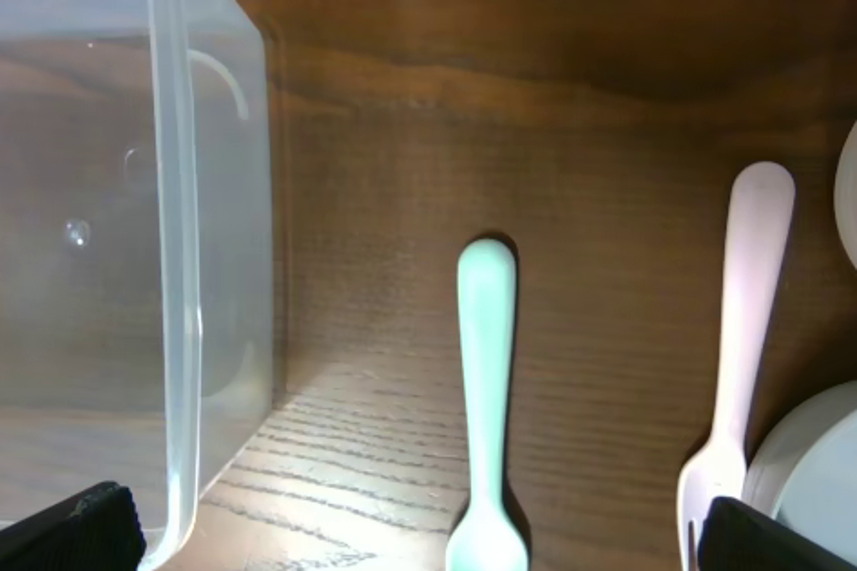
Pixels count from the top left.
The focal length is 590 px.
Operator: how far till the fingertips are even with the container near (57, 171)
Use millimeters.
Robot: It's 178 millimeters.
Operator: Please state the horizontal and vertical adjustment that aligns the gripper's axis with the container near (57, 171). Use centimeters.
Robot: Go 15.1 centimeters left and 2.7 centimeters up.
